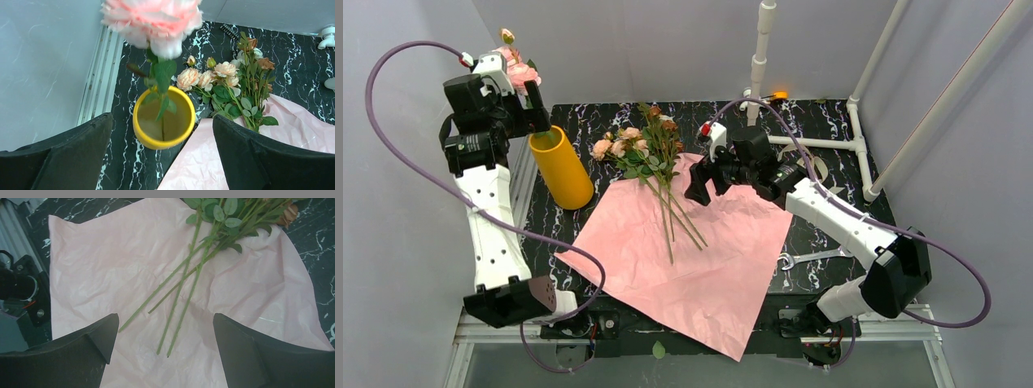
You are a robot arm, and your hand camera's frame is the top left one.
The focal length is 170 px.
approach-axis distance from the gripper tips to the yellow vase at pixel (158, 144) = 0.6 inches.
